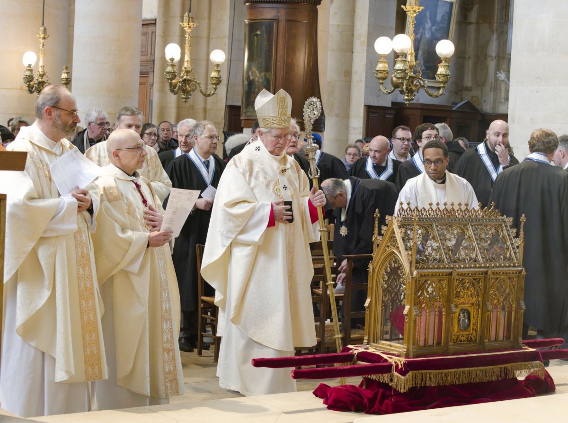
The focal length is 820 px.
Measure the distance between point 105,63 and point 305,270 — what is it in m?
5.76

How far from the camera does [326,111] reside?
673 inches

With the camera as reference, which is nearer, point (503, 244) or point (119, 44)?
point (503, 244)

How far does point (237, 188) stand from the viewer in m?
5.67

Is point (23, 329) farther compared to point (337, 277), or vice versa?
point (337, 277)

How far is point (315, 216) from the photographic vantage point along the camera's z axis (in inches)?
234

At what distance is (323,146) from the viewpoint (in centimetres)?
1700

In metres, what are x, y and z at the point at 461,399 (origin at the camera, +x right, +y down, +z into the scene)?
(0.87, 0.92, 4.02)

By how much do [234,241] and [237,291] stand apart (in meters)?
0.35

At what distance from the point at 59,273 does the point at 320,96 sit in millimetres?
5528

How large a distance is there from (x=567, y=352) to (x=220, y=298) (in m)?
2.40

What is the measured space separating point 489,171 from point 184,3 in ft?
35.8

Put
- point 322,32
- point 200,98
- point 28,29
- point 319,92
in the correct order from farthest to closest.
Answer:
point 200,98 → point 28,29 → point 322,32 → point 319,92

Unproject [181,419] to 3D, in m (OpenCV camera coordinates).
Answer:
(-0.47, 0.96, 3.77)

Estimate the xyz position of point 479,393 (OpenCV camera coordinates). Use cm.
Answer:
(98, 91, 411)

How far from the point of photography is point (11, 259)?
14.0ft

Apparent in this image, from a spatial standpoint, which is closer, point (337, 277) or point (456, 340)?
point (456, 340)

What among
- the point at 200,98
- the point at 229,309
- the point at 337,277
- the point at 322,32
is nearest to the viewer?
the point at 229,309

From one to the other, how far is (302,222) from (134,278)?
151 centimetres

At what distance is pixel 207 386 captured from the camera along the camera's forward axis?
601 cm

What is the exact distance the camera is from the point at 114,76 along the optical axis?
10500mm

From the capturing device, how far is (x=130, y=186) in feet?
16.1

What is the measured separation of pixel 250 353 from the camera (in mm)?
5637
